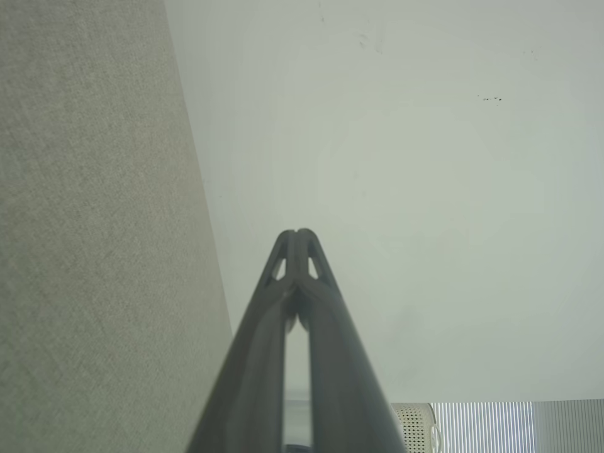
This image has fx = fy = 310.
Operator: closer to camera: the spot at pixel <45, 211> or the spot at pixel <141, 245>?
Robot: spot at pixel <45, 211>
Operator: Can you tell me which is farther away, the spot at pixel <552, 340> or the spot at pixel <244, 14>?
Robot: spot at pixel <552, 340>
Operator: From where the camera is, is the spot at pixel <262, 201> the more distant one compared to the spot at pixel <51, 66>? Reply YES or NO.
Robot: YES.
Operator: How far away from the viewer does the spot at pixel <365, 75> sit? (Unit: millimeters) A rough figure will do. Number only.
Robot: 539
